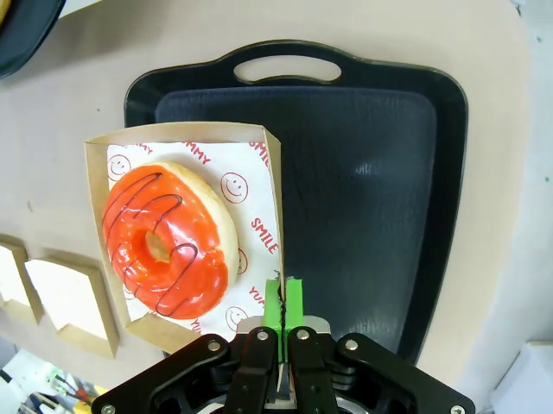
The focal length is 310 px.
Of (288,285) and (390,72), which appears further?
(390,72)

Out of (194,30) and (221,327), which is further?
(194,30)

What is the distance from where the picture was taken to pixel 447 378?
319mm

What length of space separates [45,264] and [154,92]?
0.926 feet

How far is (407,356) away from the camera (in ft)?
0.974

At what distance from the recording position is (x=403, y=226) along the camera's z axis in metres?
0.265

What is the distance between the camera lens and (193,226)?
0.145 metres

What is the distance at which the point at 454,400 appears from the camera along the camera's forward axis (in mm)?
64

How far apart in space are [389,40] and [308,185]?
0.143m

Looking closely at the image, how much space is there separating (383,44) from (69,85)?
1.071 ft

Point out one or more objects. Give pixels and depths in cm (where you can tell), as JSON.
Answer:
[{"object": "red-donut box", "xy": [256, 185], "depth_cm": 15.4}, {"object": "red donut", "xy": [165, 241]}]

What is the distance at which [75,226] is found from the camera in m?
0.335

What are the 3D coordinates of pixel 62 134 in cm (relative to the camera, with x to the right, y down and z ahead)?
(-25.1, -9.4, 29.8)

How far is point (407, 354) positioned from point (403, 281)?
0.089 m

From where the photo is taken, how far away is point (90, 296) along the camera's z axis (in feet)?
1.208

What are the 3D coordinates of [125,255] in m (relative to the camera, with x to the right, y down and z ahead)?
(-0.085, 0.023, 0.161)

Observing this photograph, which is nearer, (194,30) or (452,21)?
(452,21)

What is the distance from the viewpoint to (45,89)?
0.931 ft
